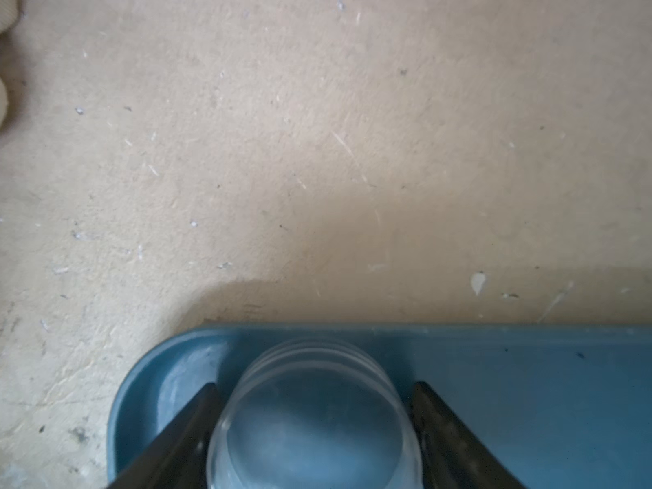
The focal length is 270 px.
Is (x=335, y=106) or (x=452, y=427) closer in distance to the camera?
(x=452, y=427)

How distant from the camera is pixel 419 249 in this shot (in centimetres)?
10.0

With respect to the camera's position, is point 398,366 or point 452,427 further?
point 398,366

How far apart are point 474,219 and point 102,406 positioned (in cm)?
14.9

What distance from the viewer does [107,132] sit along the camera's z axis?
0.092m

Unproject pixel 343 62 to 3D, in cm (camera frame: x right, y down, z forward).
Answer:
(0.6, -5.9, 9.5)

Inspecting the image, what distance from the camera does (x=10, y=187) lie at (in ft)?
0.297

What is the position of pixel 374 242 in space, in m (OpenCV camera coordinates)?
(0.017, -0.001, 0.099)

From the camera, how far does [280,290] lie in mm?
98

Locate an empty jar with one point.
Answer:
(313, 427)

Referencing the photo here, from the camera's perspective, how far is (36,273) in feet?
0.304

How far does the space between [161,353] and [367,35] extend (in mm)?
119

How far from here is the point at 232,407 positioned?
69 millimetres

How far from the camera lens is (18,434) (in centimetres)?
9.6

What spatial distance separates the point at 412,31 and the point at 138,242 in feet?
0.388

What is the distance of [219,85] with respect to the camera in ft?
0.306

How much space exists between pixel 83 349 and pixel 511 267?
157 millimetres
